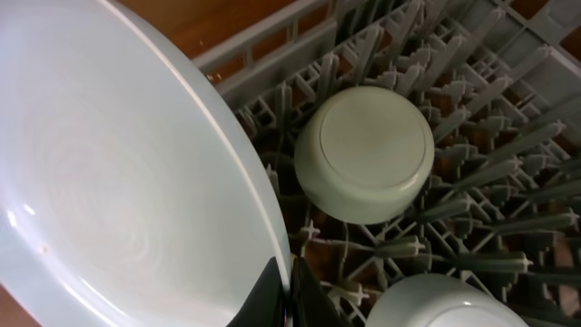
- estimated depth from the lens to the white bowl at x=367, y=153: 22.5 cm
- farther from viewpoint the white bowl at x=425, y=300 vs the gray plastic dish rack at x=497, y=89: the gray plastic dish rack
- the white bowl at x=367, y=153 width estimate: 10.1 cm
